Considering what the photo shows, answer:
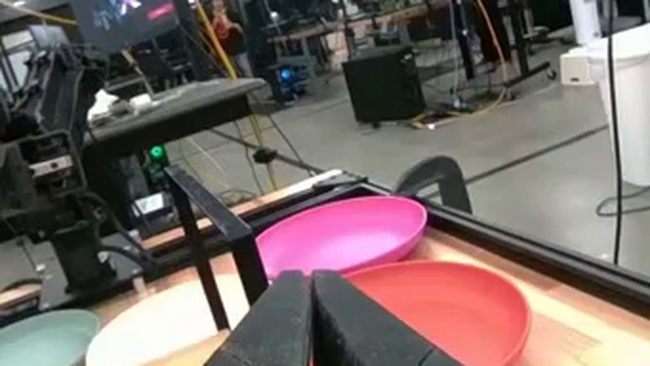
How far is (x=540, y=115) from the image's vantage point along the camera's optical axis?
12.478 ft

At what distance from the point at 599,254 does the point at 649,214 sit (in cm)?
37.3

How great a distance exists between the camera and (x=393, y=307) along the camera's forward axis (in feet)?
1.676

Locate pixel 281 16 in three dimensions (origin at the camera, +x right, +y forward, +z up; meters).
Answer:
(-0.370, 5.038, 1.361)

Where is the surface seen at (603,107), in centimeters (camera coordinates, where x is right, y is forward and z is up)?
(154.4, 364.1, 42.1)

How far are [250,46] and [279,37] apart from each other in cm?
25.0

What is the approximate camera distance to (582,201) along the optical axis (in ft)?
8.348

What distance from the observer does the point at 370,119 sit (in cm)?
452.1

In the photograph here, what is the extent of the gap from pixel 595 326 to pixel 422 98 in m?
4.056

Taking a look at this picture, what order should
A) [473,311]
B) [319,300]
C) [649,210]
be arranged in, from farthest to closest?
[649,210], [473,311], [319,300]

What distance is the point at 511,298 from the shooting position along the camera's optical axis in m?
0.451

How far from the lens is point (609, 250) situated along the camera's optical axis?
6.977 feet

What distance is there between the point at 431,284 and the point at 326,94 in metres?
4.952

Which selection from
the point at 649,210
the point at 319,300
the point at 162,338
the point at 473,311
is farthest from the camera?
the point at 649,210

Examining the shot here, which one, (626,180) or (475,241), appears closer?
(475,241)

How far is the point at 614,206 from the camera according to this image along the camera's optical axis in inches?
96.06

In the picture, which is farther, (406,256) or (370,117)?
(370,117)

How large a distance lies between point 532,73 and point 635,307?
4.422 meters

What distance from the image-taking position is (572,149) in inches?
123.54

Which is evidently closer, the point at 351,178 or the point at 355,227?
the point at 355,227

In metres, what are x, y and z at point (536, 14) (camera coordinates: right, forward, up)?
(1.509, 4.640, 1.217)

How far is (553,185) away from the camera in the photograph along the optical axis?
2758 millimetres

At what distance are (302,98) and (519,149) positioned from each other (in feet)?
8.064
